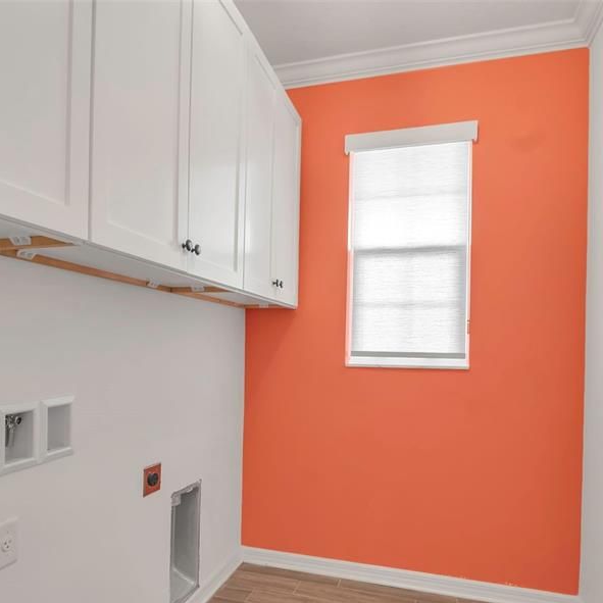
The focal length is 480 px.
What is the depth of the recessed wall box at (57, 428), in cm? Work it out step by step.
Opposite edges: (57, 398), (57, 457)
Actual size ≈ 17.9 cm
Apparent size = 457 - 398 = 59 px
Depth = focal length · actual size / apparent size = 480 · 17.9 / 59 = 145.6 cm
